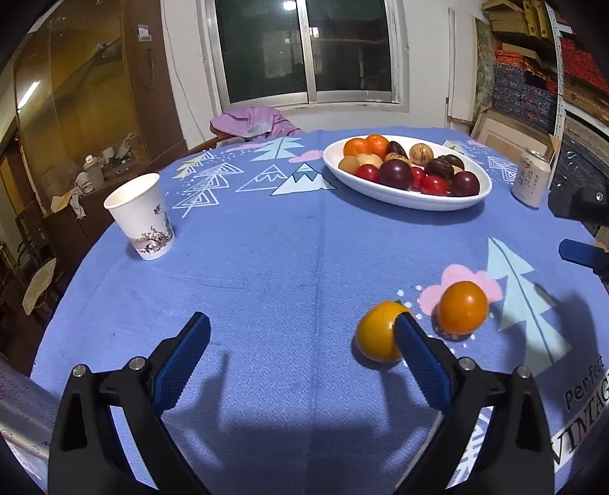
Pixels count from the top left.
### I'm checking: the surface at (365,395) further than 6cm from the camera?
yes

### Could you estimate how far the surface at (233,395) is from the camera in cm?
12.5

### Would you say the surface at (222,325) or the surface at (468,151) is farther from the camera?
surface at (468,151)

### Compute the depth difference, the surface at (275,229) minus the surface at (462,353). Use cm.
12.9

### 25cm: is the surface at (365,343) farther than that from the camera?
no

